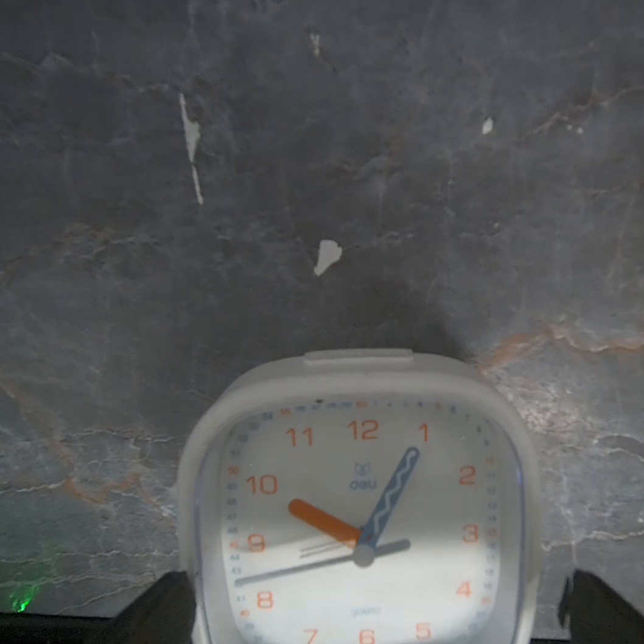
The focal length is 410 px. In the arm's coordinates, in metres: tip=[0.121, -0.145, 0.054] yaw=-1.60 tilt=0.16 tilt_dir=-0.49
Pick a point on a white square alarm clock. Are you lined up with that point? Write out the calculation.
White square alarm clock: at (361, 523)
Going straight down, the gripper lands at: (376, 534)
Gap right in the image ≈ -0.004 m
Gap up in the image ≈ 0.004 m
Image right, in the arm's axes = (cos(yaw), sin(yaw)) = (cos(-1.60), sin(-1.60)) = (-0.029, -1.000)
Image up, in the arm's axes = (-sin(yaw), cos(yaw)) = (1.000, -0.029)
Move = gap right × image right + gap up × image up = -0.004 × (-0.029, -1.000) + 0.004 × (1.000, -0.029) = (0.004, 0.004) m
Target = tip + move = (0.121, -0.145) + (0.004, 0.004) = (0.125, -0.141) m
Length of the move = √(0.004² + 0.004²) = 0.006 m
Lined up (within 0.02 m)? 0.006 < 0.02, so yes
